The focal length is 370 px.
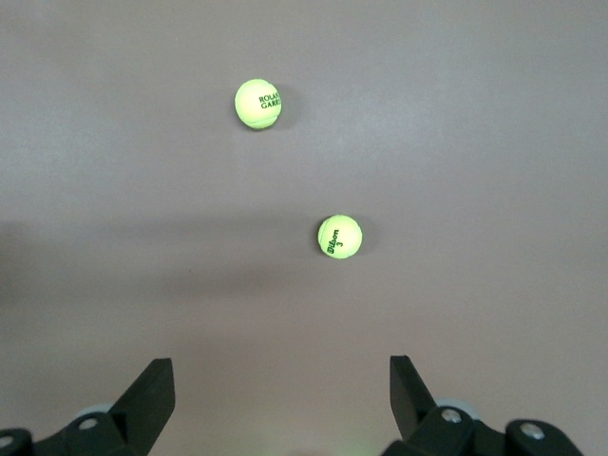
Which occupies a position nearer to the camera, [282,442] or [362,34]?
[362,34]

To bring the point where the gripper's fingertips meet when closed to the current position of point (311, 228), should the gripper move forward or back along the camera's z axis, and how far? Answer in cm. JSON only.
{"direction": "forward", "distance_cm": 44.9}

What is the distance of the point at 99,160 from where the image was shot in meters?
0.59

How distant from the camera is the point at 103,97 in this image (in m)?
0.58

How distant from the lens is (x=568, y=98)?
572 millimetres

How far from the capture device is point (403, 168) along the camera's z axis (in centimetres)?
59.4

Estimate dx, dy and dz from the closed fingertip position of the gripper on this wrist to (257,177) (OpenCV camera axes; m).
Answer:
(-0.068, -0.145, 0.435)

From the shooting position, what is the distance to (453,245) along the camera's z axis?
24.25 inches

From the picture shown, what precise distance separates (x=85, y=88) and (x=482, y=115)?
0.63 m

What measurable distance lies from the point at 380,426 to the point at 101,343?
531 millimetres

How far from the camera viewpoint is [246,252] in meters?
0.62

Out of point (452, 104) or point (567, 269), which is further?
point (567, 269)

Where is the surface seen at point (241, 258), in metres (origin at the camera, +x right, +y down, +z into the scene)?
(-0.109, 0.050, 0.622)

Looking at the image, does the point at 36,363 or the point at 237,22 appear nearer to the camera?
the point at 237,22

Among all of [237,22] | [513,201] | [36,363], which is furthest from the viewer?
[36,363]

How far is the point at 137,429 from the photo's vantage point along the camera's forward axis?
4.66 inches

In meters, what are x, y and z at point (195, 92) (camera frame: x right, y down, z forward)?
(-0.175, -0.216, 0.576)

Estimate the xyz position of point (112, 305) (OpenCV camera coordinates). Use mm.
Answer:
(-339, 133, 639)

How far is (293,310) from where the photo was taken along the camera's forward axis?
63.9 cm

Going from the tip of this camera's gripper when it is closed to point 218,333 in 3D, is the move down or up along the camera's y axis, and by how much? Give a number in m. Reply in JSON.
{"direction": "down", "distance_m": 0.124}

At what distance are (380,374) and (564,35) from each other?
624 mm

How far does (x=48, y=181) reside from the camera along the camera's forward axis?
601mm

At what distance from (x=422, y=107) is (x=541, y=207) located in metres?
0.26

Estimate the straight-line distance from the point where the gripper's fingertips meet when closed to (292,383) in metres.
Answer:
0.55

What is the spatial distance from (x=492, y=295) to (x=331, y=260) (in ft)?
0.94

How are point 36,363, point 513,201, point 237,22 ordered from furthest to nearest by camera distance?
point 36,363 → point 513,201 → point 237,22

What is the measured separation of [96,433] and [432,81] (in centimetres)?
60.7
